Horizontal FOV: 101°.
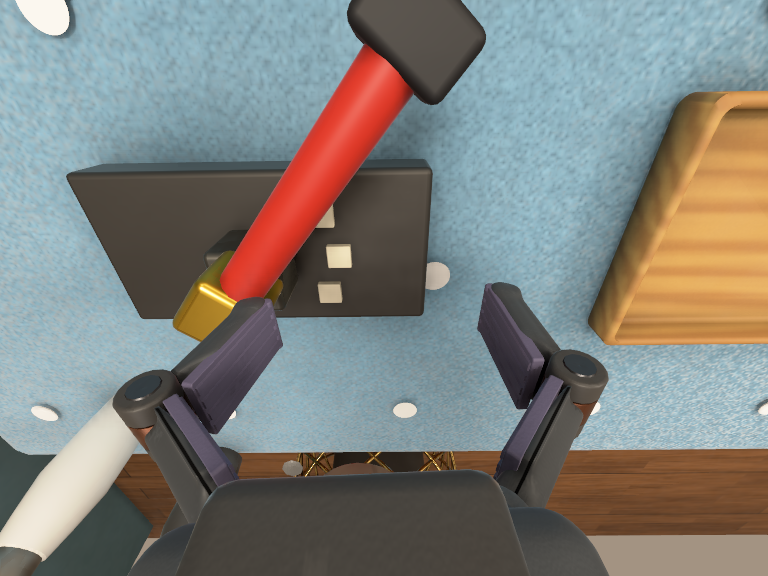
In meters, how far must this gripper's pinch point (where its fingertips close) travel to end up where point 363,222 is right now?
0.083

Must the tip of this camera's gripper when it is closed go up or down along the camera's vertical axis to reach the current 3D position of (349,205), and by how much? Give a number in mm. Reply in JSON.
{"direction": "up", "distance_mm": 61}

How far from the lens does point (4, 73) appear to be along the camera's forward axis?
7.33 inches

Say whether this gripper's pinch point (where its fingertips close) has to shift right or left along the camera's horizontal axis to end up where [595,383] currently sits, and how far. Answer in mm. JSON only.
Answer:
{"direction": "right", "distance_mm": 62}

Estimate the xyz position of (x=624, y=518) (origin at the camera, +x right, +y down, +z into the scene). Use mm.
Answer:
(1644, 1575, 2151)

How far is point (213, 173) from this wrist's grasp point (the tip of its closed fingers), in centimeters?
13.2

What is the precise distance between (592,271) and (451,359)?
14.4 centimetres

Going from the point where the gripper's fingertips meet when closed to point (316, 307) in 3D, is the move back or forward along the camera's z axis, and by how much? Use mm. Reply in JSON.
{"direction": "forward", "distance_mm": 100}

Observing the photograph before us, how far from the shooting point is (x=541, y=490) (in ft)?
0.232

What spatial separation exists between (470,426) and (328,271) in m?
0.267

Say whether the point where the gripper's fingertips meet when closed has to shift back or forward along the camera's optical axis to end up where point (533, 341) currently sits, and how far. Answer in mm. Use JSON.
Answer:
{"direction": "back", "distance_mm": 35}

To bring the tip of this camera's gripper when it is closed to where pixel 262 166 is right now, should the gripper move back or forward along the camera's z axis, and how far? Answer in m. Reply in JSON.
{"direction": "forward", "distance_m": 0.057}

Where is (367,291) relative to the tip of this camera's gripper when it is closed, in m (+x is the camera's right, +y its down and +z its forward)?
(-0.007, -0.007, 0.093)

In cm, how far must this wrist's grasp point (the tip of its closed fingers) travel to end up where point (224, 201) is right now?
12.6

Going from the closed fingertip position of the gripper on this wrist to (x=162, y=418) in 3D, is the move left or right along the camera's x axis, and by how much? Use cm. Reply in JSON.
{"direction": "left", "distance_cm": 5.1}

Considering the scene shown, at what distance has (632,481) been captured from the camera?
74.50 inches

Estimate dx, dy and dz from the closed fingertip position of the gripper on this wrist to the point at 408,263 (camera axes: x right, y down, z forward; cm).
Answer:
(2.2, -2.7, 8.0)

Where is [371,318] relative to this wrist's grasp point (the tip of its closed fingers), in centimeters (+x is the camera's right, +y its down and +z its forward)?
(-0.6, 1.8, 14.7)

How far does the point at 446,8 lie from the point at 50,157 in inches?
10.66

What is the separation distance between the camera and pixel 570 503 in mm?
2038
